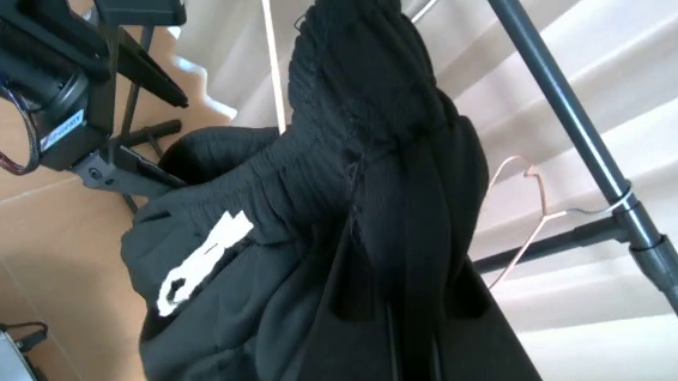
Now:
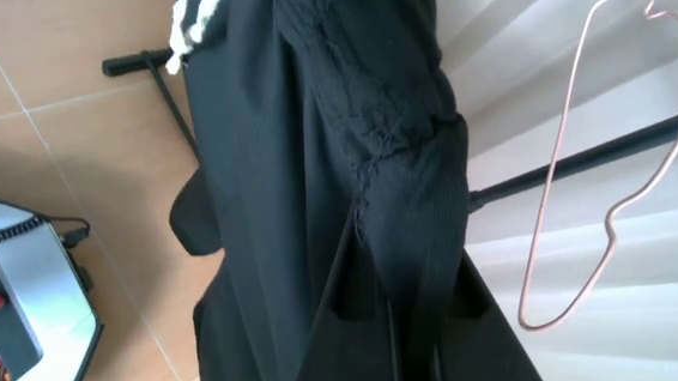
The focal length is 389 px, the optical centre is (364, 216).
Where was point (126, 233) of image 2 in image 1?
[81, 322]
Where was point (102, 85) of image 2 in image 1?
[49, 179]
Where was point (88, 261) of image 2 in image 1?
[40, 357]
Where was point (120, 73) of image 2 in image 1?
[68, 166]
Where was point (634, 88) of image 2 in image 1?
[524, 176]
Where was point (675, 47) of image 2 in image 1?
[547, 149]
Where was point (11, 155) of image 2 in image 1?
out of view
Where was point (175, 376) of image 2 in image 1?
out of view
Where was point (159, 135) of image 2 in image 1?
[112, 222]
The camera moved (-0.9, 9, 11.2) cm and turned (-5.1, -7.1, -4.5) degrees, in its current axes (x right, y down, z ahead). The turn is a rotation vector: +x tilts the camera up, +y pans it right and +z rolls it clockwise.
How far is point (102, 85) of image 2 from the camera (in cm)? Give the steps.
Same point in image 1: (49, 179)
Lens distortion: small
Corrected for the turn = (49, 179) rotated by (5.1, 7.1, 4.5) degrees = (123, 127)
Disparity in y = 127 - 85 = 42 px
Pixels from centre = 127 - 216 = -89 px
Depth = (focal length * move down - pixels from centre * move ahead) / disparity = (389 * 9 - (-89) * 11.2) / 42 = (3501 - (-996.8)) / 42 = 4497.8 / 42 = 107.1 cm
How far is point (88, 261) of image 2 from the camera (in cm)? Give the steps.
Same point in image 1: (40, 357)
Lens distortion: small
Corrected for the turn = (40, 357) rotated by (5.1, 7.1, 4.5) degrees = (113, 288)
Disparity in y = 288 - 261 = 27 px
Pixels from centre = 288 - 216 = 72 px
Depth = (focal length * move down - pixels from centre * move ahead) / disparity = (389 * 9 - 72 * 11.2) / 27 = (3501 - 806.4) / 27 = 2694.6 / 27 = 99.8 cm
